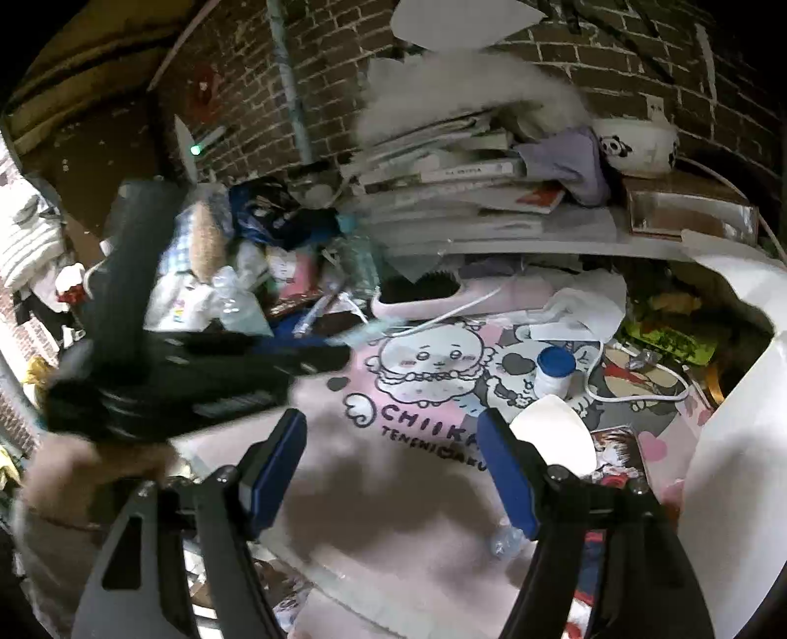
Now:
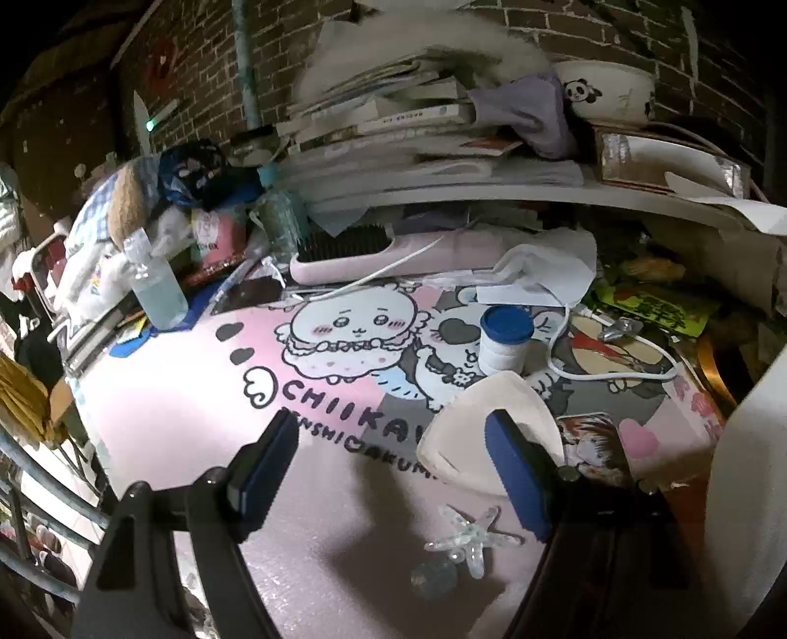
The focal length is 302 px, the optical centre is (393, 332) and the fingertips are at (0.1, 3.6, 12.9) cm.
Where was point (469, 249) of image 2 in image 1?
[524, 293]
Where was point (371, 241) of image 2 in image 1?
[444, 287]
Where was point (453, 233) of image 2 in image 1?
[510, 279]
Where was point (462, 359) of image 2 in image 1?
[521, 386]
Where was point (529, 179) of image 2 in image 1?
[573, 236]
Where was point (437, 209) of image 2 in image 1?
[496, 256]
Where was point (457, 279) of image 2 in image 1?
[514, 319]
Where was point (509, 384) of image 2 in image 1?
[554, 405]
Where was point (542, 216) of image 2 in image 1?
[582, 257]
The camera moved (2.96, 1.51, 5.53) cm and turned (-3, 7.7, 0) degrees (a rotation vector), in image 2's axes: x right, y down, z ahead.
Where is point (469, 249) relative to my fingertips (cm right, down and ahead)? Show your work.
Same point in image 1: (524, 293)
Lens distortion: small
Without the rotation = (524, 293) rotated by (3, -7.7, 0) degrees = (479, 279)
Shift in y = 279 - 249 = 30 px
Pixels from centre = 279 - 332 = -53 px
Depth = (focal length · move down - pixels from centre · move ahead) / shift = (302 · 1.51 - (-53) · 5.53) / 30 = (456.02 - (-293.09)) / 30 = 749.11 / 30 = 25.0 cm
Right of the camera ≈ 6.7 cm
Down from the camera ≈ -7.3 cm
From the fingertips = (right, down, depth) - fingertips = (6.7, -7.3, 25.0) - (0.1, 3.6, 12.9) = (6.6, -10.9, 12.1) cm
Would the fingertips close on that exact spot? no
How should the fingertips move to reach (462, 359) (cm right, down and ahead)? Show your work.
Same point in image 1: (521, 386)
Lens distortion: too large to triangulate
Estimated depth ≈ 18.7 cm
Right of the camera = (x - centre x) · depth / focal length = (462 - 393) · 18.7 / 302 = 4.3 cm
Down from the camera = (y - centre y) · depth / focal length = (359 - 332) · 18.7 / 302 = 1.7 cm
From the fingertips = (right, down, depth) - fingertips = (4.3, 1.7, 18.7) - (0.1, 3.6, 12.9) = (4.2, -1.9, 5.8) cm
Would the fingertips close on that exact spot? no
